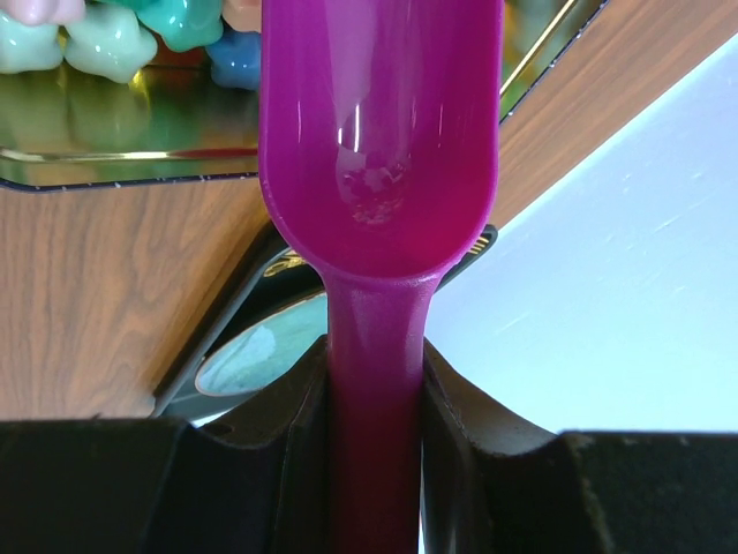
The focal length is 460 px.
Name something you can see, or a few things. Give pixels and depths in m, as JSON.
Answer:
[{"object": "magenta scoop", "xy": [379, 150], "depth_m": 0.107}]

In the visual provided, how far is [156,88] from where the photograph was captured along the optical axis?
0.141 meters

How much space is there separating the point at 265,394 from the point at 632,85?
0.355 meters

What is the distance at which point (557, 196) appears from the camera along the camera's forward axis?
0.437m

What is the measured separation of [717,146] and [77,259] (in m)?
0.441

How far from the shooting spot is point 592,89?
0.305m

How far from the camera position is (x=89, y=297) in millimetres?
251

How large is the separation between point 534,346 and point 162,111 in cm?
41.5

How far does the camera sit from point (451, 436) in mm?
64

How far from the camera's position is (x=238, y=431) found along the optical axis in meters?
0.071

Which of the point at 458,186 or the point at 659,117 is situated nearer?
the point at 458,186

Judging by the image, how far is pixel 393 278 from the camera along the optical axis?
0.095 metres

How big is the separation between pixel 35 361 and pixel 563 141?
405 mm

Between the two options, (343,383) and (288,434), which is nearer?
(288,434)

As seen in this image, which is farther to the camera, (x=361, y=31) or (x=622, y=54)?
(x=622, y=54)

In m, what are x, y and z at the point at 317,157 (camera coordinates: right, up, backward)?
(-0.014, 0.029, -0.104)

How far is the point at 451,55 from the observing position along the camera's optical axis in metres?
0.102

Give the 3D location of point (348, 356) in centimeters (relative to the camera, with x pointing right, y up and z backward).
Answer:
(-0.6, -1.6, -10.0)
